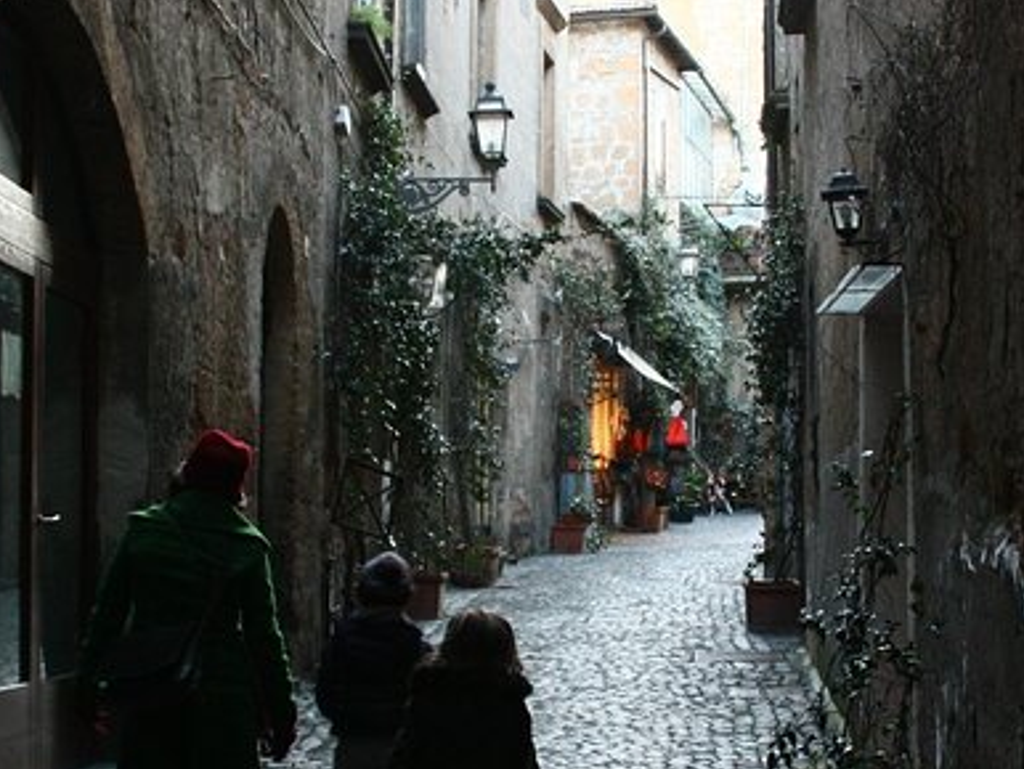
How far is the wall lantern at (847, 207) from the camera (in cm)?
791.6
